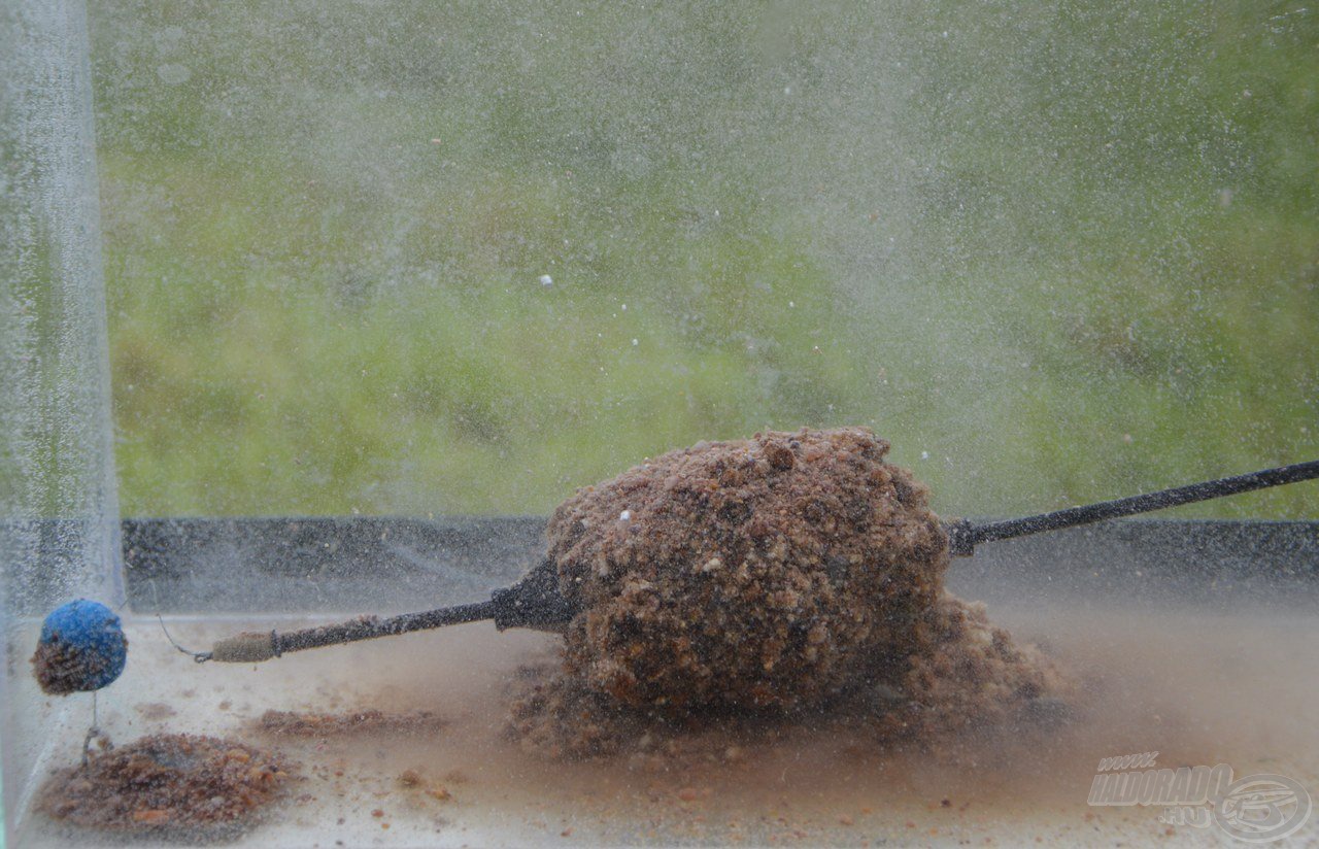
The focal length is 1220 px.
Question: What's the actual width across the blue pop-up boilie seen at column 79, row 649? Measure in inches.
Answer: 0.4 inches

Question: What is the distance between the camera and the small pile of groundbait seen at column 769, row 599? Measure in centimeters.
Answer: 15.4 centimeters

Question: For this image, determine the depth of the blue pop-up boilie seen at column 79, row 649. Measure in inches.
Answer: 6.0 inches

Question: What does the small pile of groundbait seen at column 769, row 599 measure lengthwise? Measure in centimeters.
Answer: 6.7 centimeters

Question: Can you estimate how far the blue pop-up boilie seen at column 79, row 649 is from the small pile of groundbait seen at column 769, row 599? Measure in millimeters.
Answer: 87 millimeters

